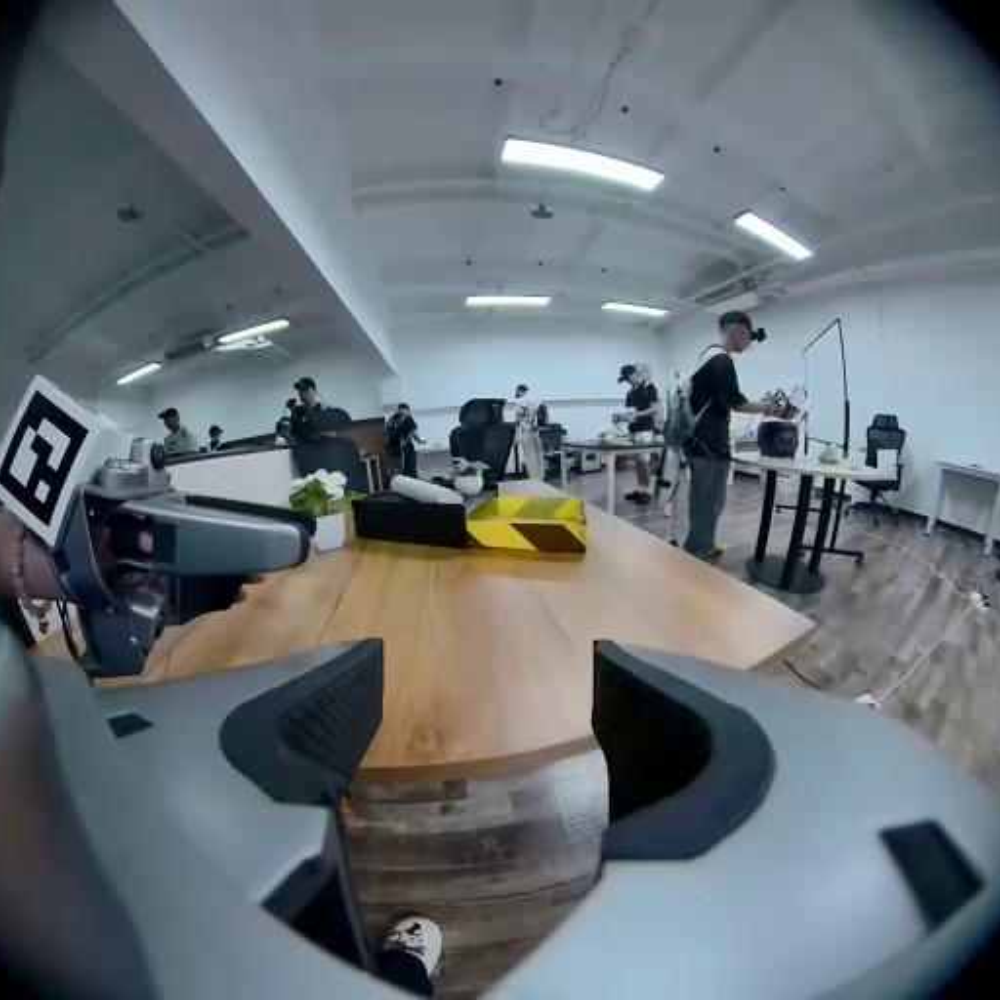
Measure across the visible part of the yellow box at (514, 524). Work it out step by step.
Actual size ≈ 19.1 cm
Edges: (467, 524), (584, 524)
Apparent size = 584 − 467 = 117 px
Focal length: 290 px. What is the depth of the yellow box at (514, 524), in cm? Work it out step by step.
Distance from the camera = focal length × actual size / apparent size = 290 × 19.1 / 117 = 47.3 cm
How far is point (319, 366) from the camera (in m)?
4.364
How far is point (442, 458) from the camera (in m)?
5.230
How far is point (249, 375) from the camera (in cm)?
405.6
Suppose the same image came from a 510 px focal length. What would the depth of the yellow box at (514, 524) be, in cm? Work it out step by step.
Distance from the camera = focal length × actual size / apparent size = 510 × 19.1 / 117 = 83.3 cm
